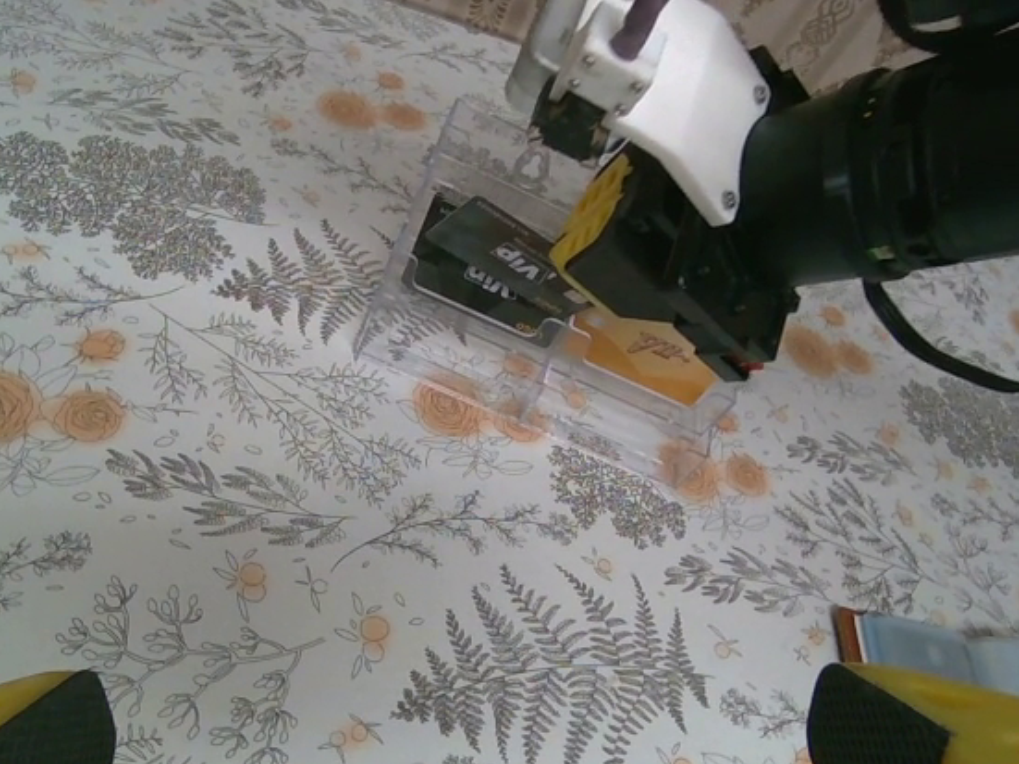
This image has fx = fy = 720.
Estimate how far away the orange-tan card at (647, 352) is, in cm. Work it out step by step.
True size ≈ 8.3 cm
Opposite edges: (576, 320), (712, 383)
Size in the image = √((712 - 576)² + (383 - 320)²) = 150 px
Depth = focal length · true size / size in the image = 720 · 8.3 / 150 = 39.8 cm
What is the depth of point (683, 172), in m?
0.21
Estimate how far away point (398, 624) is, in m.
0.32
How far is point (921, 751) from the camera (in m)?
0.07
